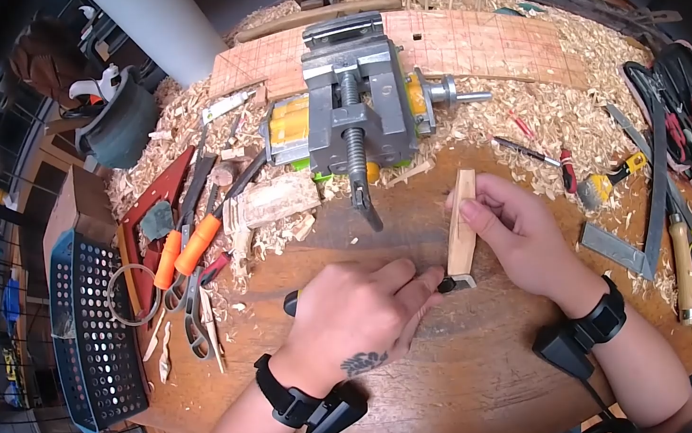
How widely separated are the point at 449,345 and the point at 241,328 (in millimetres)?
229

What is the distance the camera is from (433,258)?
0.277 metres

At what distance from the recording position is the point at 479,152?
0.296 meters

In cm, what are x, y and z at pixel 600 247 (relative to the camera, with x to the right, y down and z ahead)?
(26.9, 2.4, 22.4)

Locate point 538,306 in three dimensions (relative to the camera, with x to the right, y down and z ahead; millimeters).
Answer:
(187, 86, 231)

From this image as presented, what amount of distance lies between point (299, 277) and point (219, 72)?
0.344 metres

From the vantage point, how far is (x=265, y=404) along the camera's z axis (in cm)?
20.1

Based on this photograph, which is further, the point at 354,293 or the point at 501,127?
the point at 501,127

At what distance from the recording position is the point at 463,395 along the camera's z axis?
0.745 ft

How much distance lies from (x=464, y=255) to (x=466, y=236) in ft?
0.063

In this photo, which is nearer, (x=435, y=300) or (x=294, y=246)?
(x=435, y=300)

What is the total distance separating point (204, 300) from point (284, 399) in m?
0.178

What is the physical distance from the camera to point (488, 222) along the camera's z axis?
21.5cm

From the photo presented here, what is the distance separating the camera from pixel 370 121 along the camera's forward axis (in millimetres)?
201

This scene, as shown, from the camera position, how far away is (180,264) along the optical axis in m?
0.316

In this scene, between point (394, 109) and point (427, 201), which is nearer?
point (394, 109)

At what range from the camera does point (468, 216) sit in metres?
0.223

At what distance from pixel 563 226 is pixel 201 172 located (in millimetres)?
461

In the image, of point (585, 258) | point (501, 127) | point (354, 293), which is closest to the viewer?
point (354, 293)

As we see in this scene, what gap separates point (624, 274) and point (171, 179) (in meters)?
0.609

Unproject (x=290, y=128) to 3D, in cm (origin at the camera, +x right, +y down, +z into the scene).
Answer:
(-6.3, -9.6, 30.7)

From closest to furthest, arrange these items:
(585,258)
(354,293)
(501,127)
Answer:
(354,293) → (585,258) → (501,127)

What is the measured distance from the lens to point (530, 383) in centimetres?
21.1
